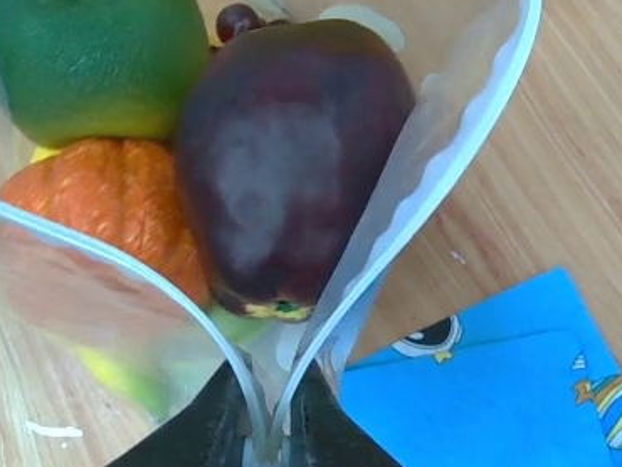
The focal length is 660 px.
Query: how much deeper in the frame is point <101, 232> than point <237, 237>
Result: Approximately 28 mm
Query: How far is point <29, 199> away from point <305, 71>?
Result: Approximately 95 mm
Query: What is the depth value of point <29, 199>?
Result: Approximately 200 mm
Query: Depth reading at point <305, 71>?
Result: Approximately 172 mm
